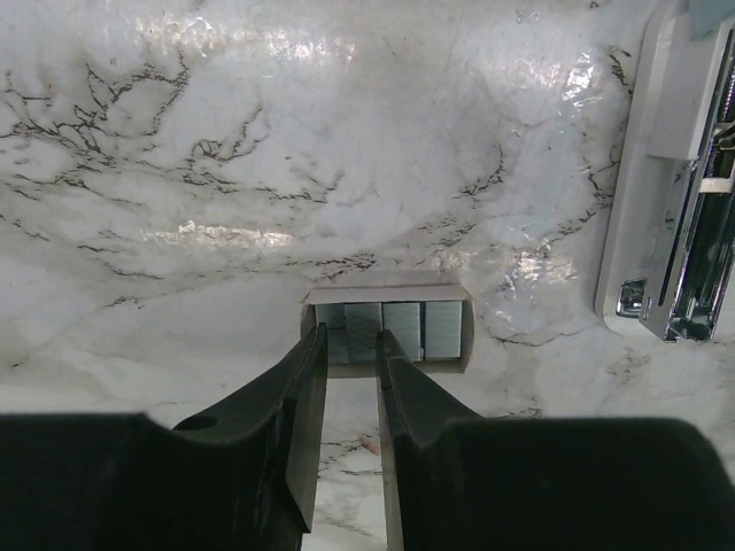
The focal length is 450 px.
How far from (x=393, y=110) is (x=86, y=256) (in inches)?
4.59

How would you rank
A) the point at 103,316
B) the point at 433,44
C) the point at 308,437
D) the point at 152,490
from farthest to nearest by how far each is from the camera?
the point at 103,316 → the point at 433,44 → the point at 308,437 → the point at 152,490

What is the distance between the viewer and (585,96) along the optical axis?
0.138 meters

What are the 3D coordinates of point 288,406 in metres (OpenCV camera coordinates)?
(-0.015, 0.023, 0.083)

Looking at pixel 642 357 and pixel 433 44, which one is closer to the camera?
pixel 433 44

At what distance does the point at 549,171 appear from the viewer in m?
0.146

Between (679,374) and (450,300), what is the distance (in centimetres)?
10.2

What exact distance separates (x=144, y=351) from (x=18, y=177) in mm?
72

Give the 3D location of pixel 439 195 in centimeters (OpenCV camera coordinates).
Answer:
(2.3, -2.8, 14.9)

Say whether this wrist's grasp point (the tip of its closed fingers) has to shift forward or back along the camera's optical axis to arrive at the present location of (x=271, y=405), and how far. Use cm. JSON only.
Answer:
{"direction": "back", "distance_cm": 6.6}

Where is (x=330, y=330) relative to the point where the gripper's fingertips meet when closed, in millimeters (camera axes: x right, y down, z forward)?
(-7, -2, 5)

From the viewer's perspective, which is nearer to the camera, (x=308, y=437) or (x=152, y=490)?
(x=152, y=490)

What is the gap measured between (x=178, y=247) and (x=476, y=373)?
119 millimetres

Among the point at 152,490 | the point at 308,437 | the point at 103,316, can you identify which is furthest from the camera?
the point at 103,316

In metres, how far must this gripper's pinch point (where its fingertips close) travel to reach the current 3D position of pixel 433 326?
0.028

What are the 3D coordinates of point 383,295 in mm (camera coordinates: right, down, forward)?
(4, 5, 155)

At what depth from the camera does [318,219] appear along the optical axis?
15.2 centimetres

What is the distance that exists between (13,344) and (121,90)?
107 millimetres

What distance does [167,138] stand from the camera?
142mm

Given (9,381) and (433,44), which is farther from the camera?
(9,381)

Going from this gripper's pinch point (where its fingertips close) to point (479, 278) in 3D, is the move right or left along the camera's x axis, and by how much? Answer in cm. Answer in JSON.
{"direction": "right", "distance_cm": 4.5}

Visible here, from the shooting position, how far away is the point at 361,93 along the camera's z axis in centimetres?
13.8

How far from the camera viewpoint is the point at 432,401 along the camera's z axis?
86 mm

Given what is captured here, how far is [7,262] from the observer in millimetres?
157

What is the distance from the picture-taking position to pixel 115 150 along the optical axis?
143 millimetres

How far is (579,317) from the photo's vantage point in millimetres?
166

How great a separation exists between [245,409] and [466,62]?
11.6cm
